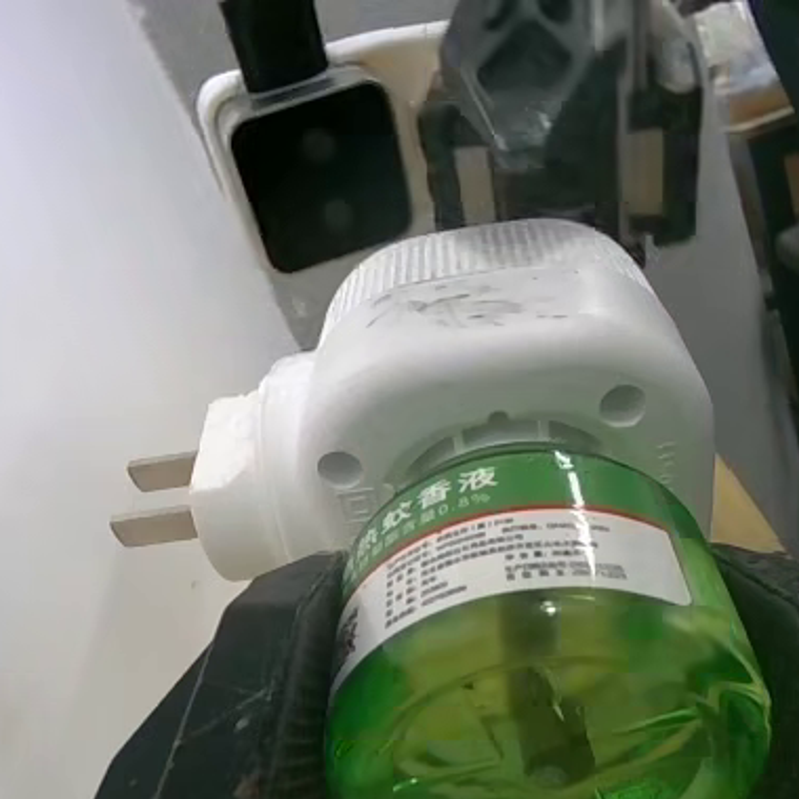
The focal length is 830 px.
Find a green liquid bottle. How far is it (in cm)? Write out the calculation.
Pixel: (535, 654)
Opposite edges: (339, 665), (757, 665)
Size in pixels = 757 − 339 = 418 px
Actual size ≈ 3.6 cm
Depth = focal length × actual size / size in pixels = 830 × 3.6 / 418 = 7.1 cm
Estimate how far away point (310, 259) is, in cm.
20.9
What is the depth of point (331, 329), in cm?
10.5
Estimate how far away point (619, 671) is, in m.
0.07
